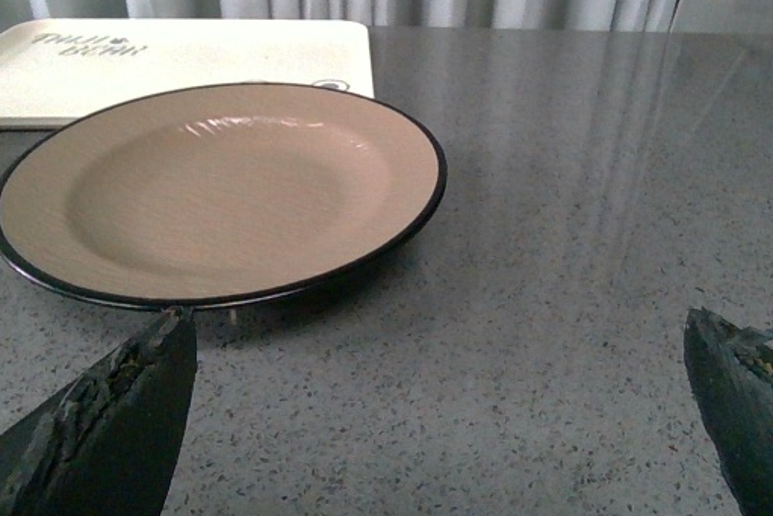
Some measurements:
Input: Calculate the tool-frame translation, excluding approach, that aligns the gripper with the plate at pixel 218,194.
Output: Left by 10.0 centimetres, down by 10.4 centimetres.
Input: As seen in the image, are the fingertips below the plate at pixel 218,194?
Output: Yes.
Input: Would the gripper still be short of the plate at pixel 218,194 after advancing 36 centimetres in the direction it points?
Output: No.
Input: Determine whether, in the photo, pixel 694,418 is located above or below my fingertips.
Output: Below.
